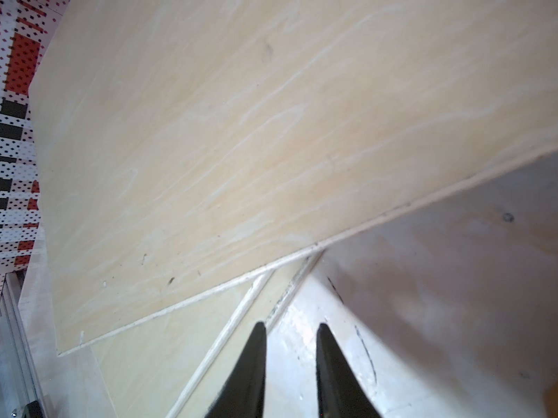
[INFO] d(the top board seen at (x=238, y=145), the table seen at (x=456, y=283)) (inches): 4.2
[INFO] depth separation the surface at (x=205, y=158) to the surface at (x=132, y=260) (inches): 1.5
[INFO] depth reading for the surface at (x=460, y=46) (inches): 2.6
[INFO] distance the surface at (x=205, y=158) to the surface at (x=460, y=46) (inches): 4.3
[INFO] range delta the top board seen at (x=238, y=145) minus the table seen at (x=456, y=283) (inches): 0.9
[INFO] distance camera to the surface at (x=153, y=222) (inches): 5.8
[INFO] viewer distance to the surface at (x=506, y=224) (inches): 3.2
[INFO] the surface at (x=357, y=139) range from camera (inches): 3.2
